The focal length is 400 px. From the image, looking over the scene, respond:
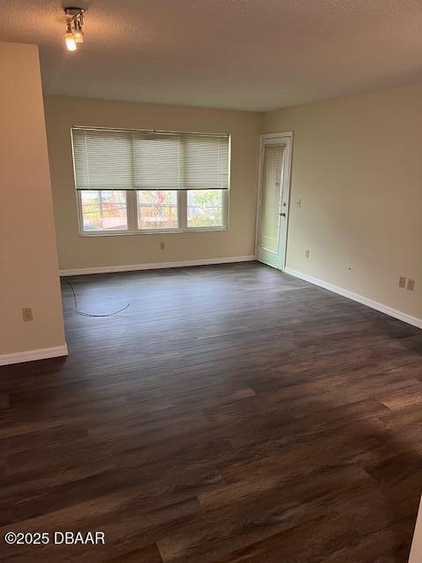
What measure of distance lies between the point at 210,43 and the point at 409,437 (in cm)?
290

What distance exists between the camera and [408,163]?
4207 millimetres

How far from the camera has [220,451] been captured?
236 cm

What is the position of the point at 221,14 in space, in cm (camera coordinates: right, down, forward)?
(6, -148, 225)

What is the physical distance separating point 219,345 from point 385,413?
1521 mm

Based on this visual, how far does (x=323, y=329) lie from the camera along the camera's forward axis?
4.12 meters

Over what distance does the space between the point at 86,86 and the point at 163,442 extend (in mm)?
3901

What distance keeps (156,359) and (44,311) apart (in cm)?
101

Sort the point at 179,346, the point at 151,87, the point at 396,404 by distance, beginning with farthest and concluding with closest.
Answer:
1. the point at 151,87
2. the point at 179,346
3. the point at 396,404

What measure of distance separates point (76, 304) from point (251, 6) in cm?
362

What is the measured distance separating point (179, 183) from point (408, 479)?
16.9 feet

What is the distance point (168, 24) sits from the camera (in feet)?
7.97

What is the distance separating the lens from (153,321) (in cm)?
427

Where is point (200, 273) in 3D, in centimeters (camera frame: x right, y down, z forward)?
(-17, -13, 625)

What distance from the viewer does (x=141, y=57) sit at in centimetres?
318

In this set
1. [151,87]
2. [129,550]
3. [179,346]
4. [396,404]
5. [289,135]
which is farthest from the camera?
[289,135]

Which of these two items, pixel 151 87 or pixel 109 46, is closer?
pixel 109 46

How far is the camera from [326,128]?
5227 millimetres

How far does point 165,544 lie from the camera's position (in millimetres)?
1779

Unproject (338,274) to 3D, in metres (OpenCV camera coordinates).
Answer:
(1.68, -0.10, 5.30)

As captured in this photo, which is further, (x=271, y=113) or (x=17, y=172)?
(x=271, y=113)

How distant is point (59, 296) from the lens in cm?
336
